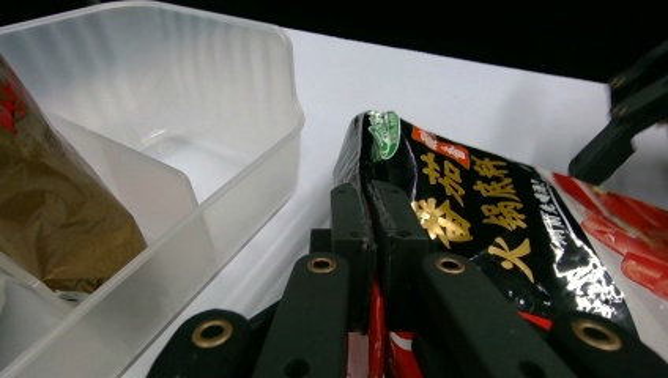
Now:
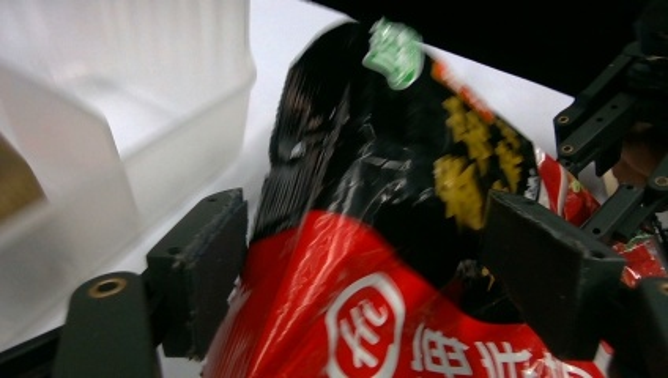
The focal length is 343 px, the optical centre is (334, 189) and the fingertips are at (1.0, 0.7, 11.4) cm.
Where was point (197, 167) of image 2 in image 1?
[261, 206]
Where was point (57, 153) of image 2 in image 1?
[150, 205]
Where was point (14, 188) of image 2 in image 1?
[123, 235]
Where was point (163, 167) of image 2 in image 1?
[233, 210]
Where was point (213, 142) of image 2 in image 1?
[273, 182]
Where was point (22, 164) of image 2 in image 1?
[128, 216]
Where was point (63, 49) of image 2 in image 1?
[148, 116]
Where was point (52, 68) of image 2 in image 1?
[140, 134]
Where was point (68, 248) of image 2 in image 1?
[164, 284]
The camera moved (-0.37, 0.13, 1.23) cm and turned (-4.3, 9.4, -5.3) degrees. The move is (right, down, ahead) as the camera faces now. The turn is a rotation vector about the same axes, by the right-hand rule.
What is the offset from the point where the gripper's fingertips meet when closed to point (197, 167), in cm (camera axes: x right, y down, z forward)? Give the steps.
Same point in image 1: (261, 206)
Lens distortion: small
Without the rotation = (261, 206) rotated by (4.3, -9.4, 5.3) degrees = (199, 171)
Shift in y = 171 - 167 = 4 px, too small to triangulate
Estimated depth ~ 16.3 cm
Right of the camera = (x - centre x) * depth / focal length = (197 - 334) * 16.3 / 343 = -6.5 cm
Down from the camera = (y - centre y) * depth / focal length = (167 - 189) * 16.3 / 343 = -1.0 cm
Offset = (right, down, depth) - fingertips = (-6.5, -1.0, 16.3) - (1.0, 0.7, 11.4) = (-7.5, -1.7, 4.9) cm
Is that point where the fingertips would close? no
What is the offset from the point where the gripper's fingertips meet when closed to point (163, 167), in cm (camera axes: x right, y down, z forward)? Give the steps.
Same point in image 1: (233, 210)
Lens distortion: small
Without the rotation = (233, 210) rotated by (4.3, -9.4, 5.3) degrees = (168, 172)
Shift in x = 168 - 163 = 5 px, too small to triangulate
Estimated depth ~ 13.6 cm
Right of the camera = (x - centre x) * depth / focal length = (163 - 334) * 13.6 / 343 = -6.8 cm
Down from the camera = (y - centre y) * depth / focal length = (167 - 189) * 13.6 / 343 = -0.9 cm
Offset = (right, down, depth) - fingertips = (-6.8, -0.9, 13.6) - (1.0, 0.7, 11.4) = (-7.8, -1.6, 2.2) cm
Is that point where the fingertips would close? no
